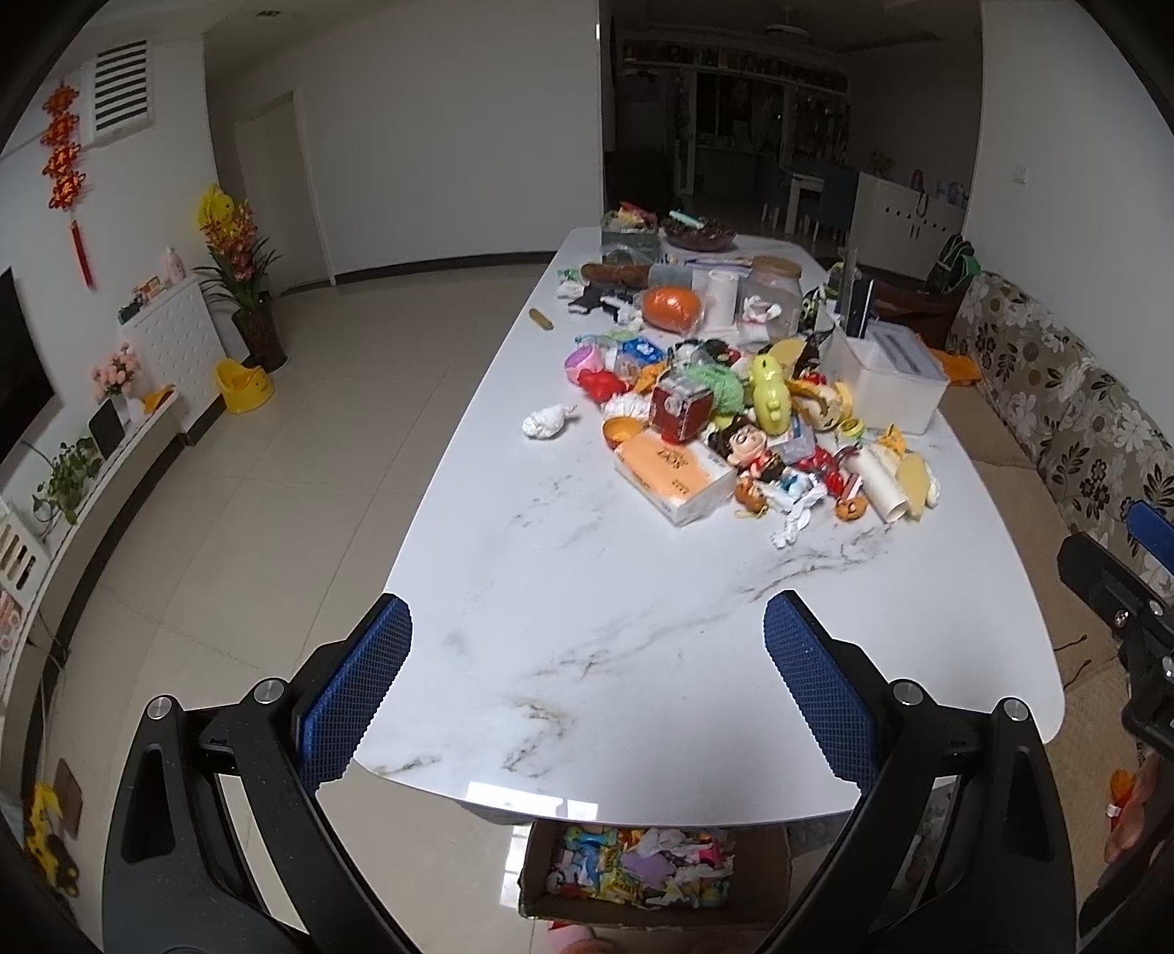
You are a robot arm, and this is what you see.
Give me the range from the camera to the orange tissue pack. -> I'd estimate 47.5 cm.
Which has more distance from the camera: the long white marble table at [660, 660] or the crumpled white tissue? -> Farther: the crumpled white tissue
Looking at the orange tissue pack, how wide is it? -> I'd say 12.0 cm.
